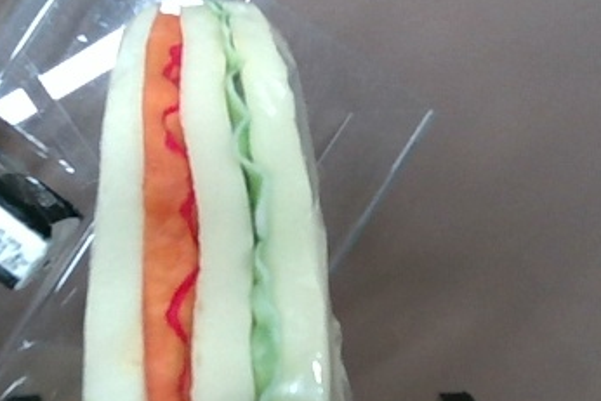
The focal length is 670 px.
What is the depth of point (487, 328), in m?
0.382
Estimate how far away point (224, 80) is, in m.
0.185
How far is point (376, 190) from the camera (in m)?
0.373
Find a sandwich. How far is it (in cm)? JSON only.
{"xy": [214, 374], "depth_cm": 13.8}
